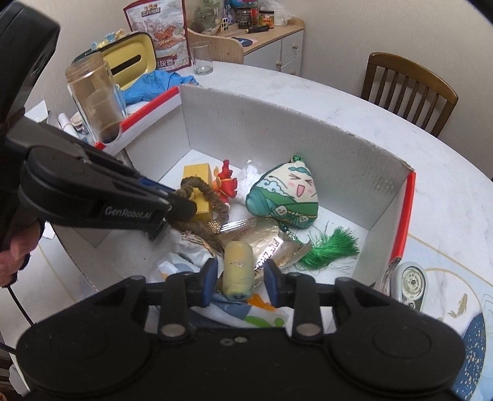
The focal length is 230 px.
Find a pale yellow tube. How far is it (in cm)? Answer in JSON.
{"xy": [238, 271], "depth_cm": 15.5}
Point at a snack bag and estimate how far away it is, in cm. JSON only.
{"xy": [160, 31], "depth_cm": 41.6}
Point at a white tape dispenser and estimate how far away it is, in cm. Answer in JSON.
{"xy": [410, 284], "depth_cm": 19.2}
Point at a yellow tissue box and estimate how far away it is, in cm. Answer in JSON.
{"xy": [129, 60], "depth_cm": 40.3}
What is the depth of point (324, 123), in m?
0.19
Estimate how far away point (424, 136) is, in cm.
35.2
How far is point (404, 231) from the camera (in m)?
0.13
